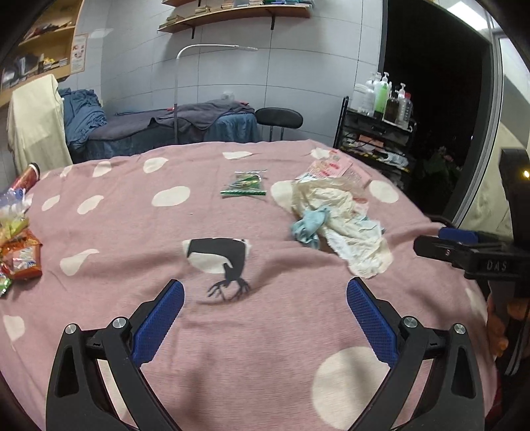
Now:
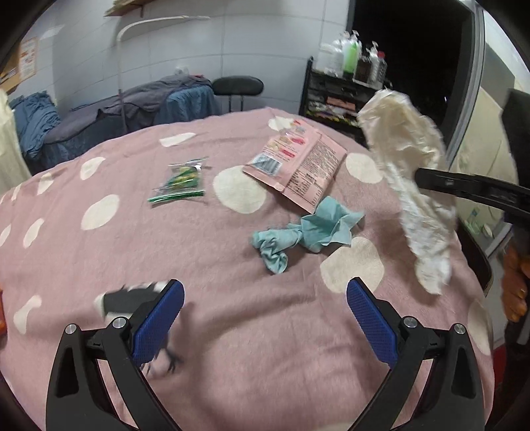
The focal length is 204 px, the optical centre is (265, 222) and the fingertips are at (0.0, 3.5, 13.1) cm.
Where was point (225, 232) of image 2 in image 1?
[279, 221]
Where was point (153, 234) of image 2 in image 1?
[224, 214]
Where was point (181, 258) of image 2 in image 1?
[248, 230]
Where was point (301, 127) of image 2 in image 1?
[337, 156]
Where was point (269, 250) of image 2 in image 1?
[304, 236]
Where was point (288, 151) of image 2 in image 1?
[326, 172]
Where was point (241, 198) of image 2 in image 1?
[290, 202]
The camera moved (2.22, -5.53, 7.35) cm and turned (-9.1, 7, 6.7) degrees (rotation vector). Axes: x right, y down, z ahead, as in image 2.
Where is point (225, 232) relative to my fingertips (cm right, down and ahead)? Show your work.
Match in image 1: (279, 221)
Lens distortion: small
With the camera's turn undone = (279, 221) rotated by (9.1, -7, -6.7) degrees = (252, 188)
Disparity in y = 188 - 232 = -44 px
Pixels from centre = 188 - 222 = -34 px
Depth = (focal length * move down - pixels from centre * move ahead) / disparity = (204 * (-5.53) - (-34) * 7.35) / (-44) = (-1128.12 - (-249.9)) / (-44) = -878.22 / (-44) = 20.0 cm
Right of the camera = (x - centre x) * depth / focal length = (225 - 265) * 20.0 / 204 = -3.9 cm
Down from the camera = (y - centre y) * depth / focal length = (232 - 222) * 20.0 / 204 = 1.0 cm
Offset = (right, down, depth) - fingertips = (-3.9, 1.0, 20.0) - (0.0, 3.5, 13.1) = (-3.9, -2.5, 6.9) cm
Between the fingers? no
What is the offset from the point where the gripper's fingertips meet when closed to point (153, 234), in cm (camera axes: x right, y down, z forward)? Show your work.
Match in image 1: (224, 214)
Lens distortion: significant, but it mostly cancels in the depth
With the camera's turn undone = (224, 214) rotated by (9.1, -7, -6.7) degrees = (194, 187)
Disparity in y = 187 - 234 = -47 px
Pixels from centre = 187 - 222 = -35 px
Depth = (focal length * move down - pixels from centre * move ahead) / disparity = (204 * (-5.53) - (-35) * 7.35) / (-47) = (-1128.12 - (-257.25)) / (-47) = -870.87 / (-47) = 18.5 cm
Right of the camera: about -11.4 cm
Down from the camera: about 1.2 cm
Offset = (right, down, depth) - fingertips = (-11.4, 1.2, 18.5) - (0.0, 3.5, 13.1) = (-11.4, -2.3, 5.4) cm
Between the fingers? no
